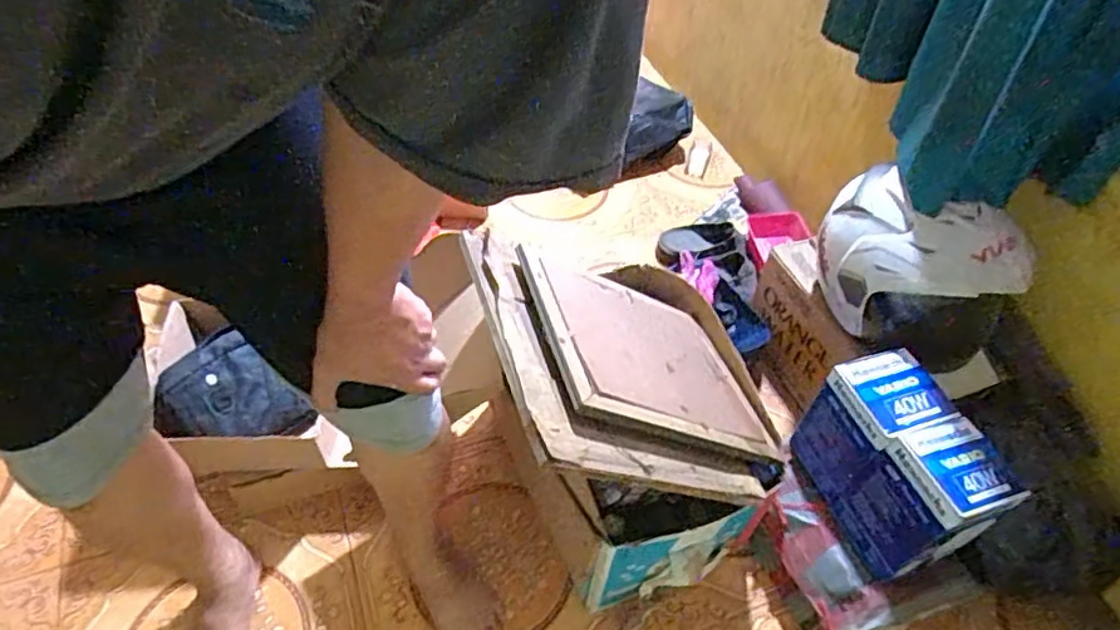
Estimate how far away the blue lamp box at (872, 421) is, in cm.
101.5
